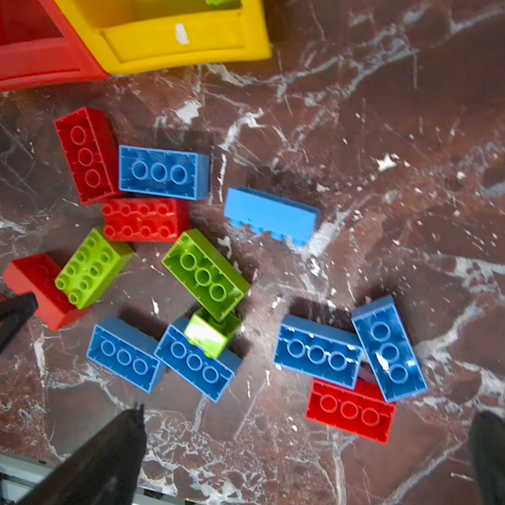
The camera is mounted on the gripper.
If you swept your gaze across the photo from one side edge to the other, which edge, right or left, should you start from to reach the green lego at column 100, row 257 as early as possible? Answer: left
Does the left half of the photo contain more or less of the green lego at column 100, row 257 than the right half? Answer: more
